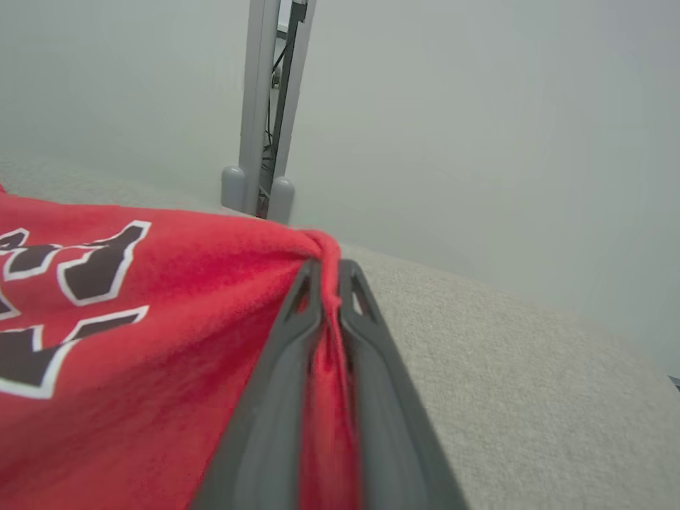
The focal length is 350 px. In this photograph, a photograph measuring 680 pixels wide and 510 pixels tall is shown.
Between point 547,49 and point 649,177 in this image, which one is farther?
point 649,177

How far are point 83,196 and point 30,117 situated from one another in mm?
479

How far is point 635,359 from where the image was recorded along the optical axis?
283 mm

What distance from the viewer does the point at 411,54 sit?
43.8 cm

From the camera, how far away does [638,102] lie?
1.403ft

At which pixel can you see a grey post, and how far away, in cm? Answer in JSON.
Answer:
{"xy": [259, 106], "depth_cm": 50.8}

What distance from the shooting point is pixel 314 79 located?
18.71 inches

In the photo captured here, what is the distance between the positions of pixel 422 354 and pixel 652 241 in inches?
21.64

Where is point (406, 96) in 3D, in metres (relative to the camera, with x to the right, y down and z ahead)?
(0.090, -0.215, 0.470)

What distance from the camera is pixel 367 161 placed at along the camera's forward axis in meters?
0.535

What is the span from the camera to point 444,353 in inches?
8.75

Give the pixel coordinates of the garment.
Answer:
[59, 340]

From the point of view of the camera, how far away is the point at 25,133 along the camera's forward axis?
1.869ft

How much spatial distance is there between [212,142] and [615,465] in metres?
0.583

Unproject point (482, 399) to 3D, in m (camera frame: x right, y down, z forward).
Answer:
(0.083, 0.084, 0.202)

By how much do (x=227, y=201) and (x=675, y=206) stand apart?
0.689m

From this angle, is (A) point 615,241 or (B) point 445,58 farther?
(A) point 615,241

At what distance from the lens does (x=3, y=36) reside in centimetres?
47.5

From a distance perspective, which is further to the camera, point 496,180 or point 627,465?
point 496,180
